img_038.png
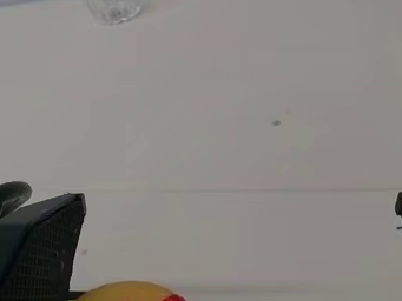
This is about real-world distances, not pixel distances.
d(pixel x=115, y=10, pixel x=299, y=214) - 35 cm
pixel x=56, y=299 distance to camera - 8 cm
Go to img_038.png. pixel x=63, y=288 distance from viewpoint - 8 cm
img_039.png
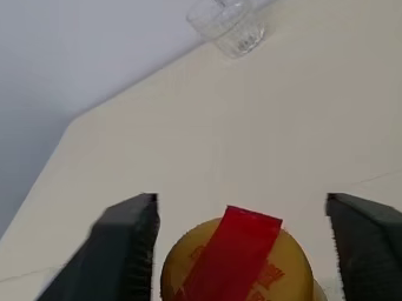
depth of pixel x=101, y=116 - 79 cm
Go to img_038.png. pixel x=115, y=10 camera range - 53 cm
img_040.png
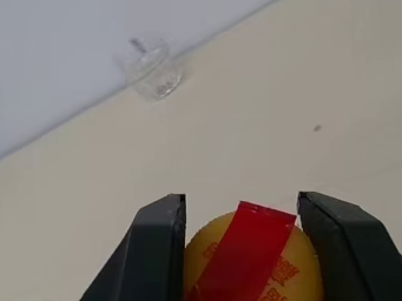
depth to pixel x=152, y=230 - 8 cm
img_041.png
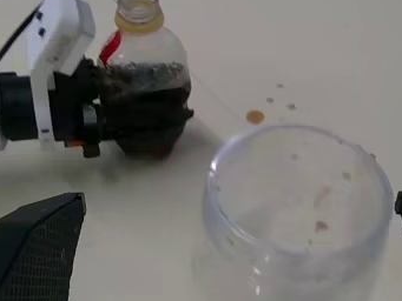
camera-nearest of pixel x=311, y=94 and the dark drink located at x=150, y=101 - the dark drink located at x=150, y=101
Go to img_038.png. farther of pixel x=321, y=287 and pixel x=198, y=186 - pixel x=198, y=186
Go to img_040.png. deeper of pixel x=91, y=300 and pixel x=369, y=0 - pixel x=369, y=0
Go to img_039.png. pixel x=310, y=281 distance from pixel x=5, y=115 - 91 cm
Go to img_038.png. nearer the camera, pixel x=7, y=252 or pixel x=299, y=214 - pixel x=7, y=252
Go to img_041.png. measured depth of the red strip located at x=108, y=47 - 34 cm
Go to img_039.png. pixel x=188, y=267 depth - 8 cm
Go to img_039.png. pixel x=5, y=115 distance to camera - 89 cm
